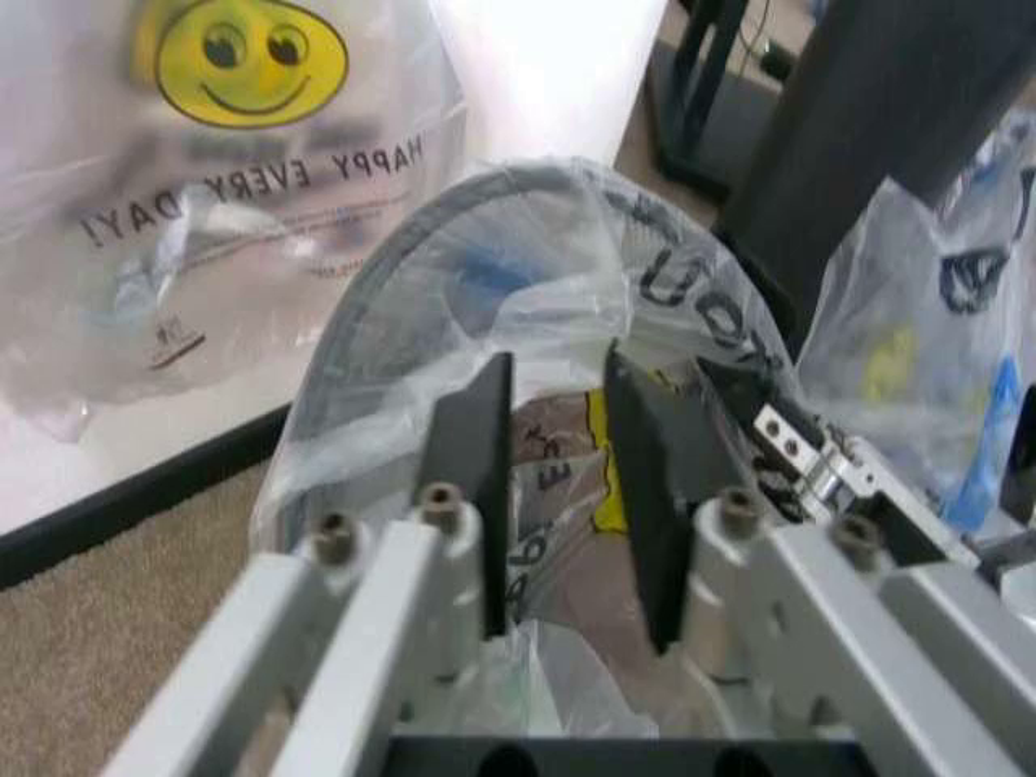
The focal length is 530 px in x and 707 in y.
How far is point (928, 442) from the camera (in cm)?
63.8
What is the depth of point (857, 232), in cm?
62.8
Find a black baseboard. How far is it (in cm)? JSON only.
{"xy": [84, 525], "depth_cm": 47.5}
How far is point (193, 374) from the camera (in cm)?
37.0
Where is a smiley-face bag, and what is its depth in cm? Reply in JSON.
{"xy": [211, 157], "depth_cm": 32.7}
